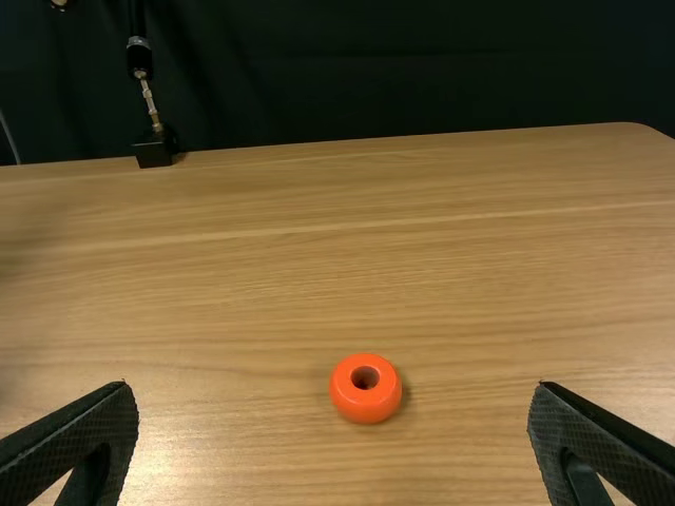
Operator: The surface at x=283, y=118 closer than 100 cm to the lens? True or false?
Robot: True
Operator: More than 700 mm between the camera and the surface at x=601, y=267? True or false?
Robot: False
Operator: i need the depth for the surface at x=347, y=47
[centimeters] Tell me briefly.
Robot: In this image, the depth of the surface at x=347, y=47 is roughly 63.5 cm.
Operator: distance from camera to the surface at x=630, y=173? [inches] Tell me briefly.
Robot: From the viewpoint of this photo, the surface at x=630, y=173 is 18.5 in away.
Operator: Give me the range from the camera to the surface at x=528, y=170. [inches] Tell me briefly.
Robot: The surface at x=528, y=170 is at a depth of 19.3 in.
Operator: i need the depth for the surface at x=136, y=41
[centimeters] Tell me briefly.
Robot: Looking through the camera, the surface at x=136, y=41 is about 53.8 cm away.
